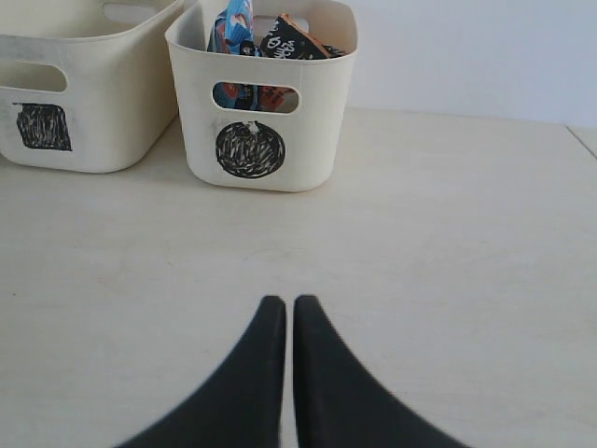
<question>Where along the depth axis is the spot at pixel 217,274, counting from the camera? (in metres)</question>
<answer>around 0.376 metres</answer>
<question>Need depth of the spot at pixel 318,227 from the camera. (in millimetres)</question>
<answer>around 434 millimetres</answer>
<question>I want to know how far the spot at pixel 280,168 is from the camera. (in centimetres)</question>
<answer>around 45.1 centimetres</answer>
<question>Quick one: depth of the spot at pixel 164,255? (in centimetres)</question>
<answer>around 39.2 centimetres</answer>
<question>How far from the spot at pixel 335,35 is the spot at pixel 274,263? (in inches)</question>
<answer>around 12.3 inches</answer>
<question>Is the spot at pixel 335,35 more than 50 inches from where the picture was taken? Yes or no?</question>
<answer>no</answer>
